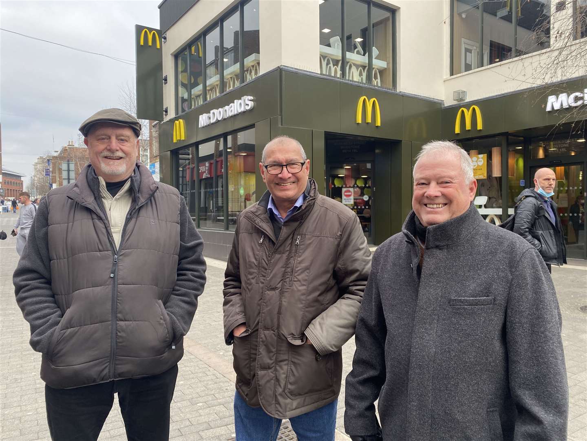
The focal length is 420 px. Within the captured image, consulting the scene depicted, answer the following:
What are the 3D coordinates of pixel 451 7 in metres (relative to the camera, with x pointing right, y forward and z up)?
(4.57, 12.05, 6.16)

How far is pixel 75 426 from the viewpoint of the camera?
2.03 metres

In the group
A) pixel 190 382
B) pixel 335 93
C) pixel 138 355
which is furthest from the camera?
pixel 335 93

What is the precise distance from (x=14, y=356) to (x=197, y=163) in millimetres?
9229

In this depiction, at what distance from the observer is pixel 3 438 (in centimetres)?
305

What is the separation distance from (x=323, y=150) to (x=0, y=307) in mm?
7038

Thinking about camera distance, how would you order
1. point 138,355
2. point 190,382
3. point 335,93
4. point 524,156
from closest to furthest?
point 138,355 → point 190,382 → point 335,93 → point 524,156

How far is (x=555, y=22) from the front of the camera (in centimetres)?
546

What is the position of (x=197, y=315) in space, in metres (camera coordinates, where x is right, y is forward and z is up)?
(-1.48, 6.43, -1.46)

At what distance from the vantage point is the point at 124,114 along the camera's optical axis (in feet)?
7.37

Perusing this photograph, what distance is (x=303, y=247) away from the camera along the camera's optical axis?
210 centimetres

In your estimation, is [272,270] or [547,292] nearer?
[547,292]

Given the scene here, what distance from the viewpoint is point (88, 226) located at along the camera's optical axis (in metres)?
2.09

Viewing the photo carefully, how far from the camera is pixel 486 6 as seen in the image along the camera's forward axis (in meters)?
11.7

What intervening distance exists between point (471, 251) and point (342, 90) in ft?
30.3

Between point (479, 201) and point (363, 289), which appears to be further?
point (479, 201)

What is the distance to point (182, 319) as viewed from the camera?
2248 mm

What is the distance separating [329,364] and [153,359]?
0.89 metres

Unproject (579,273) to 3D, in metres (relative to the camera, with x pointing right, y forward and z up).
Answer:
(6.19, 9.01, -1.15)

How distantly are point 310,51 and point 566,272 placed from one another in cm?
755

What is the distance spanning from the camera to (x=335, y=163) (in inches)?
526

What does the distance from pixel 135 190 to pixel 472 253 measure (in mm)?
1692

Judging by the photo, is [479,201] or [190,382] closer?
[190,382]
